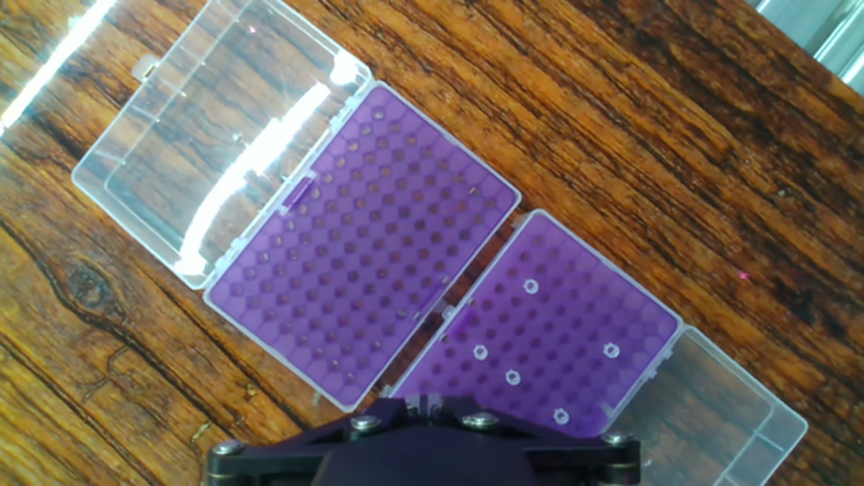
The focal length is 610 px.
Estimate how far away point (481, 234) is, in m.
0.266
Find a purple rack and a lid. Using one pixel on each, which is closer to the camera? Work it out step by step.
Purple rack: pixel (554, 342), depth ≈ 26.5 cm
Lid: pixel (213, 134), depth ≈ 30.6 cm
Depths: 26.5 < 30.6
Closer to the camera: purple rack
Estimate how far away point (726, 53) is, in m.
0.312
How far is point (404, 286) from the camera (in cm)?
26.5
